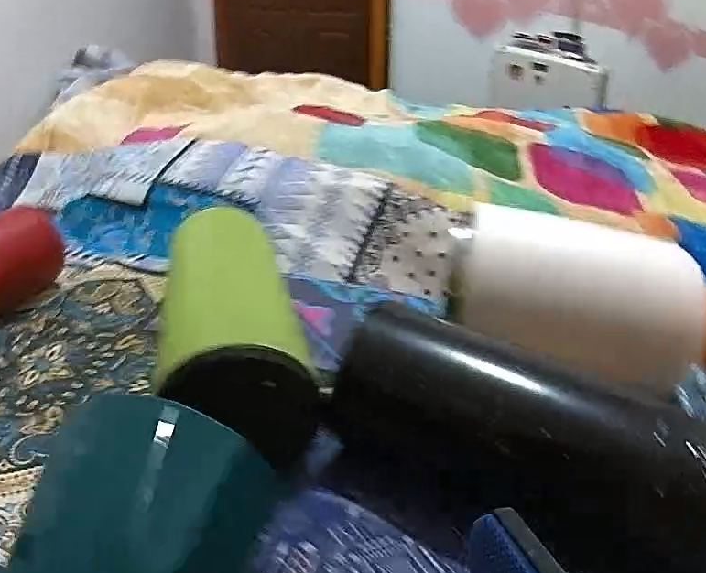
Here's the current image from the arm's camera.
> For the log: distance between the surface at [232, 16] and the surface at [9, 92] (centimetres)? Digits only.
147.3
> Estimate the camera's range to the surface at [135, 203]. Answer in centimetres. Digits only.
56.3
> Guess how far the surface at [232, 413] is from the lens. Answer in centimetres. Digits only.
19.4
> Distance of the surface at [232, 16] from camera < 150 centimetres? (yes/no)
No.
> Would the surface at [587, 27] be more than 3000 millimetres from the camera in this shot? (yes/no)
No.
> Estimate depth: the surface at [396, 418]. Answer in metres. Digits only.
0.197
